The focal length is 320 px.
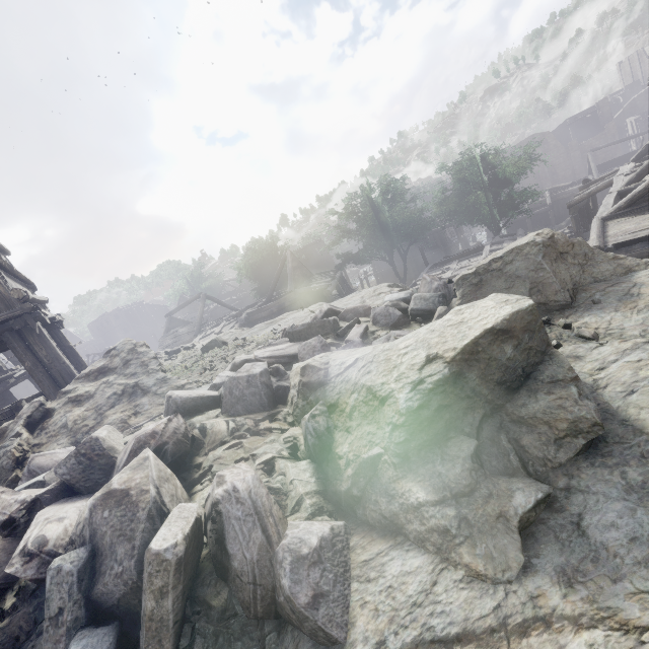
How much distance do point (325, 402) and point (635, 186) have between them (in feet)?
63.1

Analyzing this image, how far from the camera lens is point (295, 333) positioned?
448cm

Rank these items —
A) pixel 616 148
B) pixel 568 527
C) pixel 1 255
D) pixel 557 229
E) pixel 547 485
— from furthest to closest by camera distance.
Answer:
1. pixel 616 148
2. pixel 557 229
3. pixel 1 255
4. pixel 547 485
5. pixel 568 527

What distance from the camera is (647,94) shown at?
237ft

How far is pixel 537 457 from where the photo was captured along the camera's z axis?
1505 mm

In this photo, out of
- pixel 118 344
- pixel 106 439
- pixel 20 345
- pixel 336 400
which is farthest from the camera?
pixel 20 345

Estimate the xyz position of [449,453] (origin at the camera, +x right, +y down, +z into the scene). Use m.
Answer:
(0.60, 0.62, 1.57)

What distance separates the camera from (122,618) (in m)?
1.48

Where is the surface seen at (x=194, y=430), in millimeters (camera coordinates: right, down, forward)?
(-1093, 888, 2721)

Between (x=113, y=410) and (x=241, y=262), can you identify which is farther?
(x=241, y=262)

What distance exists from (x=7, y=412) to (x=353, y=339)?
766 centimetres

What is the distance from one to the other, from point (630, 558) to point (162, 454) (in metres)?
2.42

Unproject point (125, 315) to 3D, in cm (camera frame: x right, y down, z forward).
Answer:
(-3742, -162, 6094)

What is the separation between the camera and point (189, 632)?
1409 millimetres

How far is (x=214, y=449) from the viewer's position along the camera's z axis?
2.53 m

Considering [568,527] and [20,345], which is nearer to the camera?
[568,527]

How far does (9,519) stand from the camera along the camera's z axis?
2176mm

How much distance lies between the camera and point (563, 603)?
3.38 feet

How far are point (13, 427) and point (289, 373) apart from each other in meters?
4.99

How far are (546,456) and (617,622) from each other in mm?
620

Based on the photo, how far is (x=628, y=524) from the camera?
1138 millimetres

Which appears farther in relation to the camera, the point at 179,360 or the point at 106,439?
the point at 179,360

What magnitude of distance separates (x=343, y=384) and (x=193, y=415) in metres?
1.65
